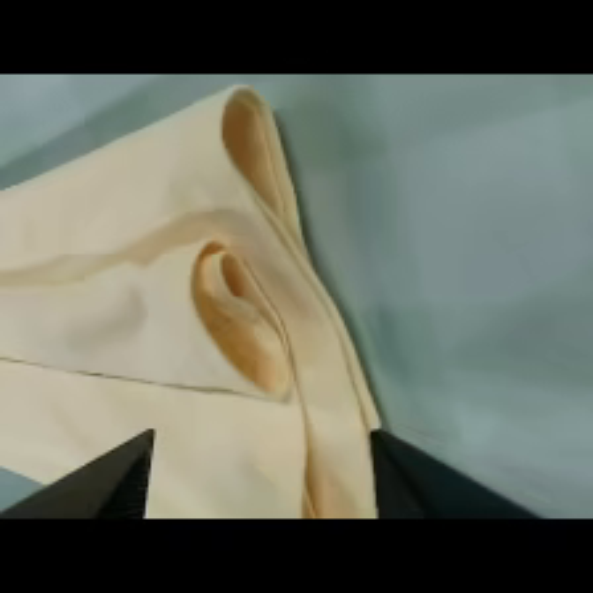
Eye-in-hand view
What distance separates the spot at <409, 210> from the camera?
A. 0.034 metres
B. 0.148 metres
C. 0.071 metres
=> B
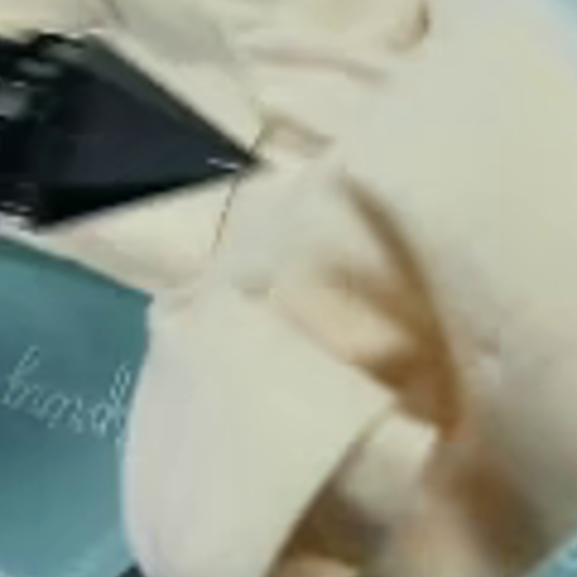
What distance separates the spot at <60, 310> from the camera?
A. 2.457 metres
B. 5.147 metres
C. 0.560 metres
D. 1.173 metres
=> C
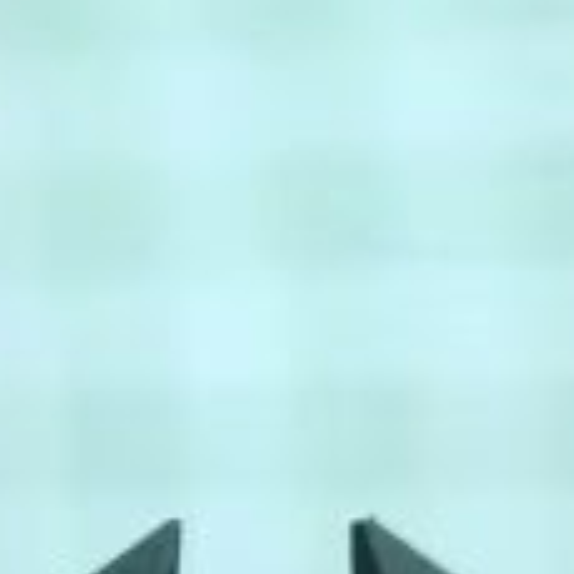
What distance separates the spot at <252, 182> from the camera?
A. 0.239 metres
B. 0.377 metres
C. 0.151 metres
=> B
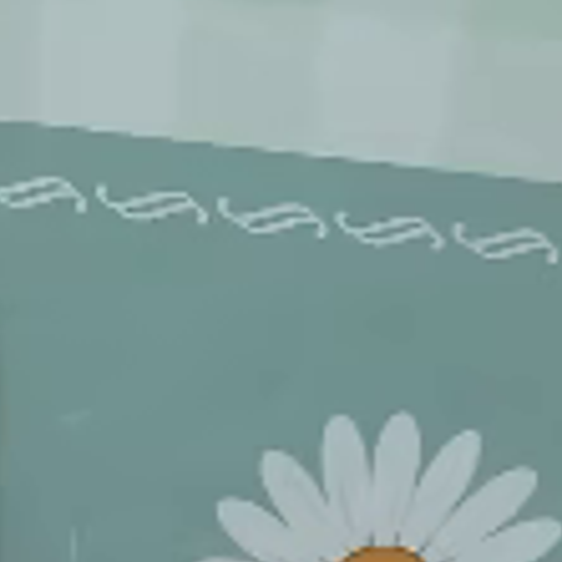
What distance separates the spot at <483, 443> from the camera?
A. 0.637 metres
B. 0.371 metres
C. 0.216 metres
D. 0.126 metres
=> B
